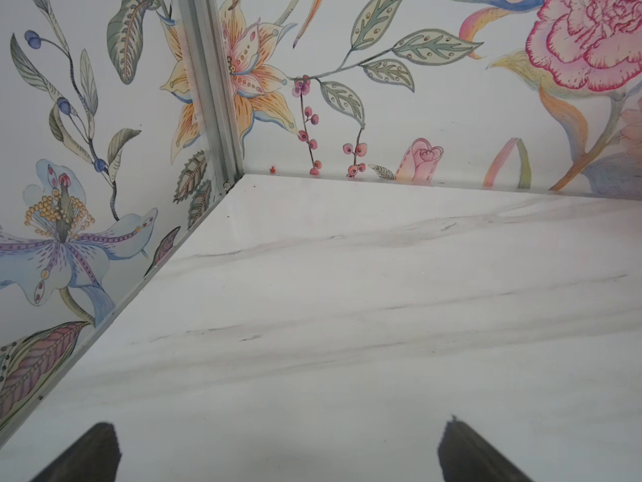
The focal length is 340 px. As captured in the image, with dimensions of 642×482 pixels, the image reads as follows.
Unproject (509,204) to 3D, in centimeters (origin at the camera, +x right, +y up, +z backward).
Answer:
(19.9, 3.6, -39.2)

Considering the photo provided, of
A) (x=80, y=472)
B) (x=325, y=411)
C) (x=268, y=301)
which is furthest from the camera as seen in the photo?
(x=268, y=301)

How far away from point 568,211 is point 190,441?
40.0 centimetres

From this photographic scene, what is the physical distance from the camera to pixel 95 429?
0.080 metres

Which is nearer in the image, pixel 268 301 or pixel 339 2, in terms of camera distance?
pixel 268 301

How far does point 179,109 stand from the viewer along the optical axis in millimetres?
415

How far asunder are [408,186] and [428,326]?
0.692 ft

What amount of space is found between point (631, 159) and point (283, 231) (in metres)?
0.392

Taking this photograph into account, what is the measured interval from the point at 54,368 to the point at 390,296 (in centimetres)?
31.0

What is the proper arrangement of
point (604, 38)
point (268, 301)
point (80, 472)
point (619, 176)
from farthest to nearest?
point (619, 176), point (604, 38), point (268, 301), point (80, 472)

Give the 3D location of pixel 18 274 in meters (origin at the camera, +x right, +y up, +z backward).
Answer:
(-0.248, -0.025, -0.247)

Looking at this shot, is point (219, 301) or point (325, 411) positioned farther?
point (219, 301)

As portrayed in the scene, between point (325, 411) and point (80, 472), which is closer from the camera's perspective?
point (80, 472)

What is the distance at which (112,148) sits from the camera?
1.057 feet

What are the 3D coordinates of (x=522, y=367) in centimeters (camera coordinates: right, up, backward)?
(12.9, -7.7, -23.4)

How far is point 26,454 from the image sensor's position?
0.183 m

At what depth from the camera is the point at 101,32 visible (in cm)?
29.8

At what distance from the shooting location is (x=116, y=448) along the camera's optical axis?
0.290 feet

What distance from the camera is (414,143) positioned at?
45.9 centimetres

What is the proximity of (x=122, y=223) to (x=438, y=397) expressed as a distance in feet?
1.092

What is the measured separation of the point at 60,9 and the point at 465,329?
399 millimetres

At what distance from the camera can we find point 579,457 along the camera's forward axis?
0.191 meters

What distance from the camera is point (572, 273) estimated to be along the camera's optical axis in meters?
0.303
